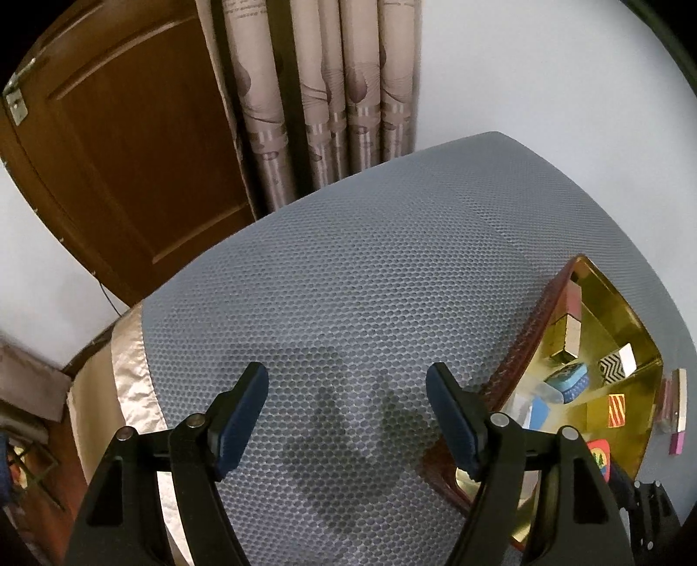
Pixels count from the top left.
Relative to pixel [284, 501], how far back does pixel [198, 366] sit? Tell me briefly.
Close to 5.0 centimetres.
Please give distance of pixel [198, 366] from pixel [382, 458]. Tell me briefly.
They're about 15.9 centimetres apart.
How far is pixel [284, 501] from pixel [377, 207]? Tell me briefly.
Approximately 28.1 centimetres.
Give an estimate of the distance between pixel [299, 309] and pixel [490, 244]. Tell me briefly.
19.7 centimetres or so.
